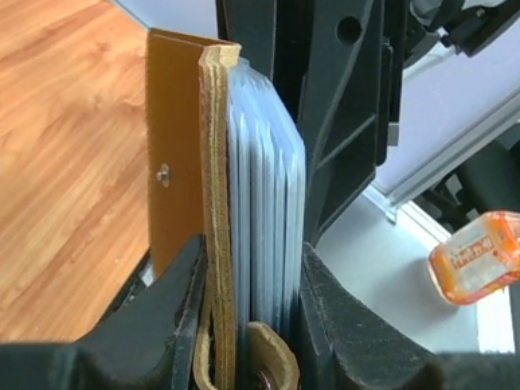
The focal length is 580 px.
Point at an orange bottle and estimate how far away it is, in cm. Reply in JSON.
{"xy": [489, 256], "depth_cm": 84.5}
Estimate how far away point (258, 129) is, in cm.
10.0
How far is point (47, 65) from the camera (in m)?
0.690
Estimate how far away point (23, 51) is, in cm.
67.9
